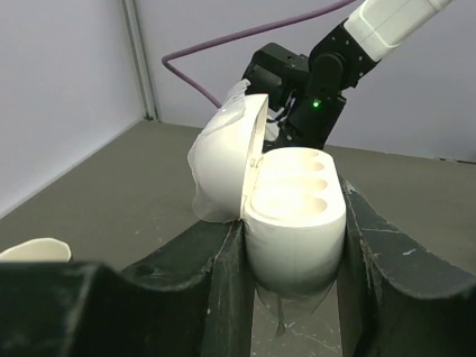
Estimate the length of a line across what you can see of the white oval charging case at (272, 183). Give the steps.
Physical size ≈ 4.5 cm
Edges: (233, 120), (332, 279)
Size in pixels = √((332 − 233)² + (279 − 120)²) = 187 px
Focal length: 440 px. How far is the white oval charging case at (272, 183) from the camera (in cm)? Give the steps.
Depth = focal length × physical size ÷ size in pixels = 440 × 4.5 ÷ 187 = 10.6 cm
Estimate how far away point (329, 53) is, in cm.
45.1
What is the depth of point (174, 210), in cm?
67.1
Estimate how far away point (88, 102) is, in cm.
84.9
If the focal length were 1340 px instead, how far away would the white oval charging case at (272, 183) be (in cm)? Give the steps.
Depth = focal length × physical size ÷ size in pixels = 1340 × 4.5 ÷ 187 = 32.2 cm
